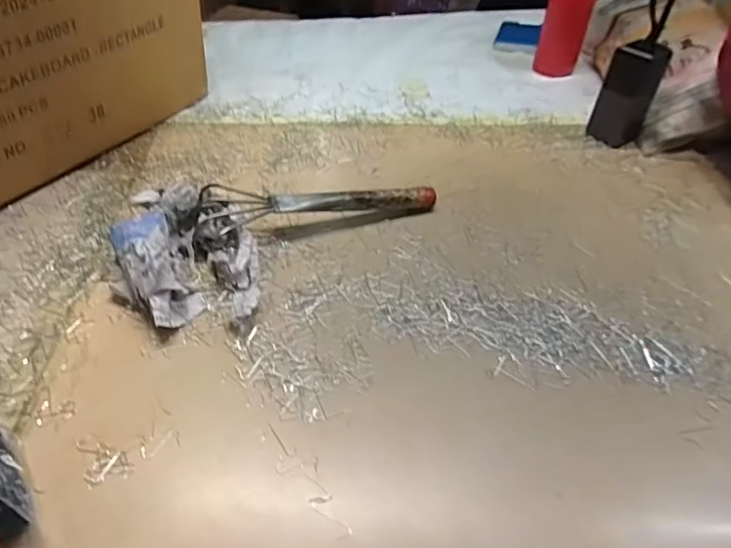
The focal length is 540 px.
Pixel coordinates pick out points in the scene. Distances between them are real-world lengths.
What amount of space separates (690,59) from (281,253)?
24.15 inches

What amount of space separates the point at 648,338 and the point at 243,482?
0.407m

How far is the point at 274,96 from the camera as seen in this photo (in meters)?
0.905

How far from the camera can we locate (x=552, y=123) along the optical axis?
2.827 feet

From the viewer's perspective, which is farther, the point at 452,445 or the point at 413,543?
the point at 452,445

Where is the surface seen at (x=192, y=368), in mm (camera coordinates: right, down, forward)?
(-168, 91, 504)

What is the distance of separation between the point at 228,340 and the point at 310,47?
0.724m

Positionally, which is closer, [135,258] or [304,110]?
[135,258]

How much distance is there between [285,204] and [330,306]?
0.435 feet

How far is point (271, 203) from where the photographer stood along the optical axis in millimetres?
624

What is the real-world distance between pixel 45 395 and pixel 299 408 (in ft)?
0.788

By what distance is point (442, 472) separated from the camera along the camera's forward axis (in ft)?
1.494

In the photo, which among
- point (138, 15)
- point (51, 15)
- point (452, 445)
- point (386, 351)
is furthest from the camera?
point (138, 15)

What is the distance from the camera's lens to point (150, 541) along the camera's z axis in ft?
1.291

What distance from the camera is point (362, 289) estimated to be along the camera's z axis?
596mm

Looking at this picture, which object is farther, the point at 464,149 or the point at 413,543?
the point at 464,149

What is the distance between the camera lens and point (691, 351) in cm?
56.2

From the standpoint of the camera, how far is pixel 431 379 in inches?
20.29

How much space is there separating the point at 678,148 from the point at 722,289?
256 mm

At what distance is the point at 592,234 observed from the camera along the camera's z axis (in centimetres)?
65.9

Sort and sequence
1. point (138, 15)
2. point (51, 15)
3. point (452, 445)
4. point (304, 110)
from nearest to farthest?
point (452, 445), point (51, 15), point (138, 15), point (304, 110)

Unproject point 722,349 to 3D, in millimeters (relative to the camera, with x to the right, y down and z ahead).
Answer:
(325, 71, 561)

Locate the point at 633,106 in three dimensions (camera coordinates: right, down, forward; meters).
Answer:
(0.349, -0.223, 0.794)
